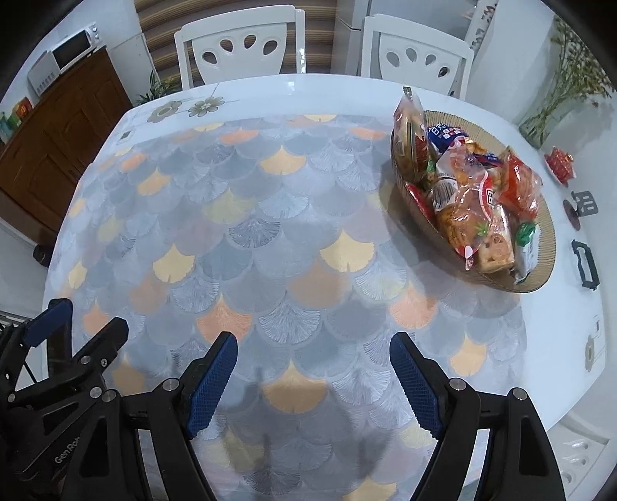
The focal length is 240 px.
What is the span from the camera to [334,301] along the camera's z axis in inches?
8.75

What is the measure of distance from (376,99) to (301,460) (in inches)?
22.39

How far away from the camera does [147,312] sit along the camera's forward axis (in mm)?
211

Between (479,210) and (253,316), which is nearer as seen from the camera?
(479,210)

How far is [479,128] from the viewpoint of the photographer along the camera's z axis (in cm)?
24.2

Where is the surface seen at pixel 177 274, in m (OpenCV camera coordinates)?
(-0.142, 0.004, 0.226)

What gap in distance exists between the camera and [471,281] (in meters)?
0.233

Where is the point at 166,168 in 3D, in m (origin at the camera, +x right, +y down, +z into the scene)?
(-0.206, -0.148, 0.275)

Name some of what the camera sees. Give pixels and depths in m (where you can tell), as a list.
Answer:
- woven basket [542, 246]
- tall packet [413, 131]: 0.176 m
- tablecloth [270, 238]: 0.242 m

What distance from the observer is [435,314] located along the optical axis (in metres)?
0.219

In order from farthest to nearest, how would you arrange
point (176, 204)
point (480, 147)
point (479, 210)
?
1. point (176, 204)
2. point (480, 147)
3. point (479, 210)

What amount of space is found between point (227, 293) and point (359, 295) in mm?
128

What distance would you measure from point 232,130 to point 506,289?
0.405 metres

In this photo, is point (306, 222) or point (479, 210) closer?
point (479, 210)

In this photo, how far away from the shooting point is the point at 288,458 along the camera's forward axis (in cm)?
17.1

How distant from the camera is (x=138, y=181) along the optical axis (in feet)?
0.883

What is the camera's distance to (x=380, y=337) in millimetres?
212

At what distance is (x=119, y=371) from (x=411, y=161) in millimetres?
387
